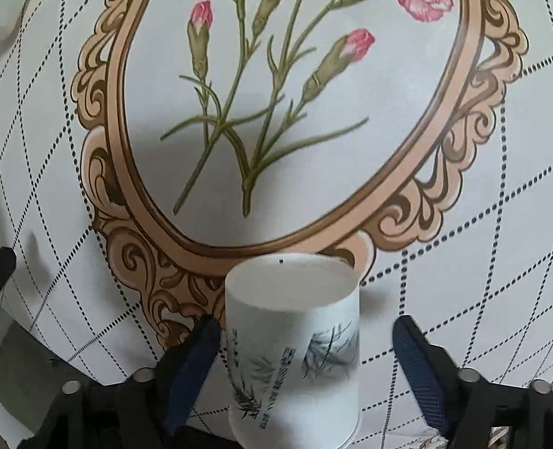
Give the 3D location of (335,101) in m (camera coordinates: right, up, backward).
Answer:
(0.024, 0.053, -0.108)

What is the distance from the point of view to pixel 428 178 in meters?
0.114

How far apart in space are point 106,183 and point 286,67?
0.113 m

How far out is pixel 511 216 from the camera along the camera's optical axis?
113 millimetres

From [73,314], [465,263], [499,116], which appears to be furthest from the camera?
[73,314]

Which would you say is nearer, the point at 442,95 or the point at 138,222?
the point at 442,95

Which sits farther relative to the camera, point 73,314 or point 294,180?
point 73,314

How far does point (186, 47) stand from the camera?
0.106 meters

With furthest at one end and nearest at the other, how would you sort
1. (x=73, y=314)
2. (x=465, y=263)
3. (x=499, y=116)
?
(x=73, y=314) > (x=465, y=263) > (x=499, y=116)

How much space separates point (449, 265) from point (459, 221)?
26 mm

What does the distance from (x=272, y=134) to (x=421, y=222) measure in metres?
0.082

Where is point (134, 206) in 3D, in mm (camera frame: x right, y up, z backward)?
(-79, 11, -139)

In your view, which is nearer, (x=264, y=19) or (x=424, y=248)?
(x=264, y=19)

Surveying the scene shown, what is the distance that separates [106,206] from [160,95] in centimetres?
7.2

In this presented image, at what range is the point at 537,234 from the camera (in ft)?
0.373

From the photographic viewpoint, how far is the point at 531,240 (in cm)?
11.6

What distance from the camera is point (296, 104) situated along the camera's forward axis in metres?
0.111

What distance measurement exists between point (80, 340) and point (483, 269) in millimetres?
328

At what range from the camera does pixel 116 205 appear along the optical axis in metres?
0.140

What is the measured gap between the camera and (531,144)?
3.86 inches

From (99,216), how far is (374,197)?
155 millimetres

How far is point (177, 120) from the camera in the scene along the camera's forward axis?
0.390ft

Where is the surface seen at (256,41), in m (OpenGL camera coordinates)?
(-0.011, 0.080, -0.102)
